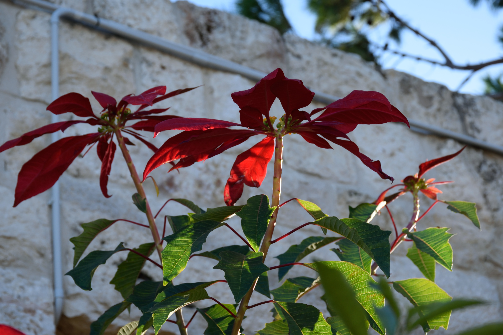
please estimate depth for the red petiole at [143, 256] 0.750 m
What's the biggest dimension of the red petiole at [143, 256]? 0.049 m
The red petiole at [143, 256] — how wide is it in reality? 0.003 m
